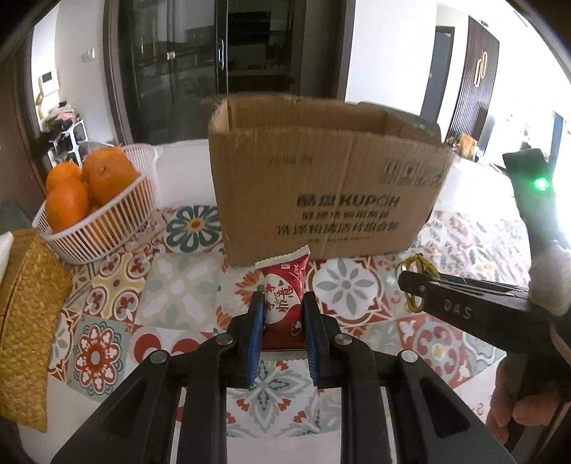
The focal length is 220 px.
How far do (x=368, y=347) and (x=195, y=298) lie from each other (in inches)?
7.50

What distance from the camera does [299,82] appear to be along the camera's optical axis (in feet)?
4.032

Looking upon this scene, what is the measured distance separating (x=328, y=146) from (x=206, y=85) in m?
1.431

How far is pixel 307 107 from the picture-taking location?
24.6cm

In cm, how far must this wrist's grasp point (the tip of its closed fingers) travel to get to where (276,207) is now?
8.5

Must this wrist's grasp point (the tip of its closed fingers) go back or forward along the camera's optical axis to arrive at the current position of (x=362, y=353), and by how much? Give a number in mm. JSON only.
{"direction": "back", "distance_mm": 62}

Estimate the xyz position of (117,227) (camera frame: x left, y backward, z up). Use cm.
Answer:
(22.1, -23.1, 2.0)

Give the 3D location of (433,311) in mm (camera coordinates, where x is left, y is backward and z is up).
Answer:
(-79, -92, -36)

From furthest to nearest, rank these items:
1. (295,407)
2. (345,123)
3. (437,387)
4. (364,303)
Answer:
(345,123) > (364,303) > (295,407) > (437,387)

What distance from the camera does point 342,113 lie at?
25.5 cm

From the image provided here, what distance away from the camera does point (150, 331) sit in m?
0.182

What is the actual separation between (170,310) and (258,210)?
0.140 m

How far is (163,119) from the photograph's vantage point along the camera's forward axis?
1212 mm

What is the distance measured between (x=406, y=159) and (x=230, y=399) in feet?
0.841

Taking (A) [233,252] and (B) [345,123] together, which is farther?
(B) [345,123]

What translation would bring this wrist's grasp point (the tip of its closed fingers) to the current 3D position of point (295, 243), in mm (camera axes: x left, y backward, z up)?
(-13, -93, 34)

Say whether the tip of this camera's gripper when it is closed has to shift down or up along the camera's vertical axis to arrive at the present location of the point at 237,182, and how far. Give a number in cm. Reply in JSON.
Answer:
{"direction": "up", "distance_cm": 8.1}

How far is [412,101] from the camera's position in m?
1.085

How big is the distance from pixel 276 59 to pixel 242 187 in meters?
3.373

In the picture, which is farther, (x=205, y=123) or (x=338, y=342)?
(x=205, y=123)

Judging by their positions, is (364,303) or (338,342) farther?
(364,303)

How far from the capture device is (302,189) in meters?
0.175

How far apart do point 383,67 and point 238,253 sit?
1.474 meters

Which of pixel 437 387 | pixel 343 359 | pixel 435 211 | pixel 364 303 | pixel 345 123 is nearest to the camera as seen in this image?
pixel 437 387

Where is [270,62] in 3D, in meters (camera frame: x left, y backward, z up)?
(0.177, -2.363, 2.586)

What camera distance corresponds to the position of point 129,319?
7.36 inches

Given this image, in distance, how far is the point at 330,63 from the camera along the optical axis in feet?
3.545
